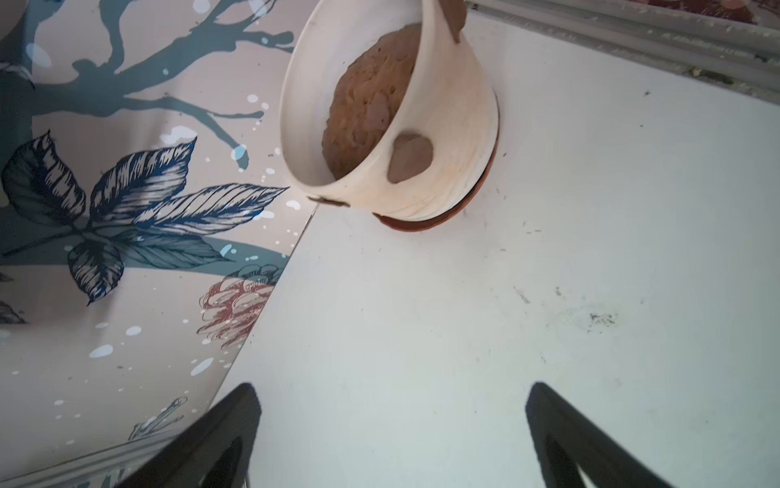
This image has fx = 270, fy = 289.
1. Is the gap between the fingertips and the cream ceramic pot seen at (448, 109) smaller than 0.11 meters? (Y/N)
N.
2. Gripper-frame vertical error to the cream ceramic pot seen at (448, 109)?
Up: 0.078 meters.
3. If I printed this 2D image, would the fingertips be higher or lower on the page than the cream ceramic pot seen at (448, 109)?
Lower.
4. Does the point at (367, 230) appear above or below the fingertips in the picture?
Above.
